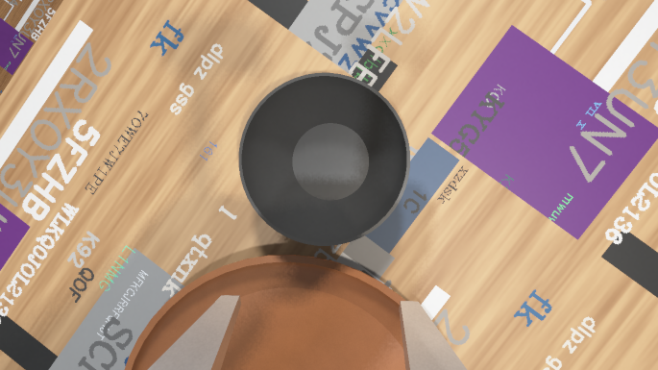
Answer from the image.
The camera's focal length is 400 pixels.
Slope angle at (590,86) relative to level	0 deg
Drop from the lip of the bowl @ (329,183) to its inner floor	0.041 m
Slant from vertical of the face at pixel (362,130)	40 deg
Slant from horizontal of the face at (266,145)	58 deg
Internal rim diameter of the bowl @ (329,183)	0.103 m
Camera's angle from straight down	7 deg
